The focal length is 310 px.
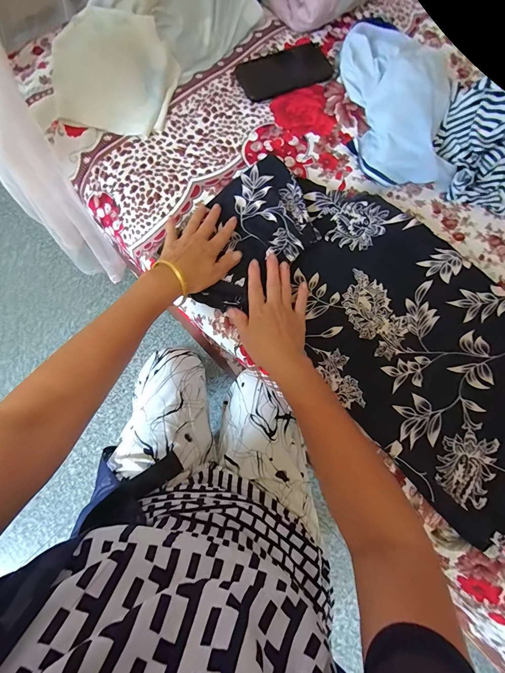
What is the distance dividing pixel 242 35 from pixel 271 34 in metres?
0.055

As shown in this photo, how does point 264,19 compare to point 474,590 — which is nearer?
point 474,590

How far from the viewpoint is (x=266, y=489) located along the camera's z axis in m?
0.439

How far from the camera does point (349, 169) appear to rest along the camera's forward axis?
51.7 centimetres

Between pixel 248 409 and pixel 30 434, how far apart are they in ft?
0.937

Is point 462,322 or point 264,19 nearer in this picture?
point 462,322

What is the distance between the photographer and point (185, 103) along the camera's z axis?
1.734 feet

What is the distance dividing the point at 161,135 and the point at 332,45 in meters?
0.384

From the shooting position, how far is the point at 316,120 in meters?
0.536

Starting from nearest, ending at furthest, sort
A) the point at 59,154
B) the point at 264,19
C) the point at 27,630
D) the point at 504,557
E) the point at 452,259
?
the point at 27,630
the point at 504,557
the point at 452,259
the point at 59,154
the point at 264,19

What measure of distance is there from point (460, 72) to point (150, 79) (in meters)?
0.570

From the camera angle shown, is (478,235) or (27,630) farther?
(478,235)

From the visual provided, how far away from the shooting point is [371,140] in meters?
0.516

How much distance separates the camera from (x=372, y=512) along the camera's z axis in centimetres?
28.2

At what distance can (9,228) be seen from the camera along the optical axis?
101.9cm

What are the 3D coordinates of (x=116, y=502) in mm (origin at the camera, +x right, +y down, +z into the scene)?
(-176, 215, 403)

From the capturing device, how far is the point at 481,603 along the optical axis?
14.82 inches

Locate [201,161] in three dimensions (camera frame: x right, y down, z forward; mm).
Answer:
(-82, -283, 505)

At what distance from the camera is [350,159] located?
52.3cm

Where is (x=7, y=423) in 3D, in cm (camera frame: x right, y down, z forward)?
(-20.5, 7.3, 26.0)

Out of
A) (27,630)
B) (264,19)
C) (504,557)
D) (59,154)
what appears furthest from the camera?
(264,19)

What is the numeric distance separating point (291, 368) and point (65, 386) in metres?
0.228

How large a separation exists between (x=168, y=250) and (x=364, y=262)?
28.5cm
